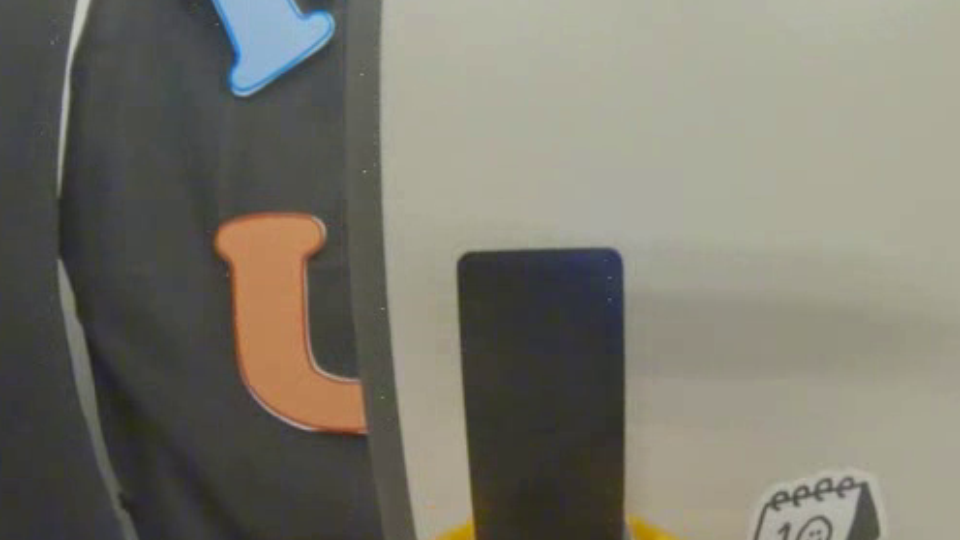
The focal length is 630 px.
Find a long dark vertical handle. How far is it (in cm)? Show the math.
Pixel: (540, 293)
Endpoints: (472, 494), (623, 489)
Size in pixels = √((623 − 472)² + (494 − 489)²) = 151 px
True size ≈ 3.3 cm
Depth = focal length × true size ÷ size in pixels = 630 × 3.3 ÷ 151 = 13.8 cm
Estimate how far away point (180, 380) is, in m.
0.962
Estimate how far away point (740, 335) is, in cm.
16.2
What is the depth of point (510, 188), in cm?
15.3
